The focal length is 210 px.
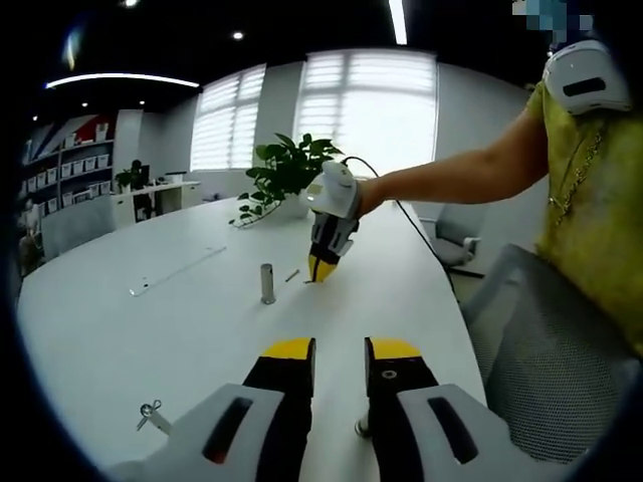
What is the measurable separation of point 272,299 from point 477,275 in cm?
255.4

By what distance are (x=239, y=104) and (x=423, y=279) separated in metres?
3.555

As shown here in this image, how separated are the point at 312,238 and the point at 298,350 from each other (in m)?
0.285

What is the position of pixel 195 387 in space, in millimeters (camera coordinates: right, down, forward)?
(-154, 154, 152)

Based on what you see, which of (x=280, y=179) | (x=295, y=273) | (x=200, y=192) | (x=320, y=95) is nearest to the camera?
(x=295, y=273)

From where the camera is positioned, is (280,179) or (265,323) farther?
(280,179)

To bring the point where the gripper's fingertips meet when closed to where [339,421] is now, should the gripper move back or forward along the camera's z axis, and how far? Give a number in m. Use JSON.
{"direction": "forward", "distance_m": 0.037}

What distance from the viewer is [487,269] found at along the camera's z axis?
81.25 inches

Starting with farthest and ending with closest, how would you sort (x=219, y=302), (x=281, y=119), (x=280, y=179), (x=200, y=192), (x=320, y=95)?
(x=200, y=192) → (x=281, y=119) → (x=320, y=95) → (x=280, y=179) → (x=219, y=302)

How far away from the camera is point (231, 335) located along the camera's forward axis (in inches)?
9.51

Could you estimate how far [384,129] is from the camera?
2.111 m

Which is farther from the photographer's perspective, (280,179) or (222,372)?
(280,179)

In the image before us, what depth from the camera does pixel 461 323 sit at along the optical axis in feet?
0.996

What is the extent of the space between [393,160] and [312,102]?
126.1 cm

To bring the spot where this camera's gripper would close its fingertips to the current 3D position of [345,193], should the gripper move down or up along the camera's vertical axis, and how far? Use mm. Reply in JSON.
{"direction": "up", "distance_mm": 127}

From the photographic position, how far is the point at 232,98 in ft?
8.385

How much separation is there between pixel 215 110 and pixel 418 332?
13.525 ft

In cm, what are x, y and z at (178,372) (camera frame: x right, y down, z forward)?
(-18.5, 14.8, 16.0)

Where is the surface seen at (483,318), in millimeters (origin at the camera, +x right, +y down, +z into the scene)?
(257, 130, 291)

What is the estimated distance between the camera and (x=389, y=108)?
2015mm

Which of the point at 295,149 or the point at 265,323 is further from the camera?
the point at 295,149

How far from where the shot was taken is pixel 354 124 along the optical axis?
218.9 centimetres

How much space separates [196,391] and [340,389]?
0.523 ft

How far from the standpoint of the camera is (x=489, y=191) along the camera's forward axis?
10.44 inches

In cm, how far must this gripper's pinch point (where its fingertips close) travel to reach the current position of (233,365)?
17.1

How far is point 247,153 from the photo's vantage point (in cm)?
275.0

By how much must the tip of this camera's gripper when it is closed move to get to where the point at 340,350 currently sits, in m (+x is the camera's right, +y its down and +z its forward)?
(0.000, 0.077, 0.131)
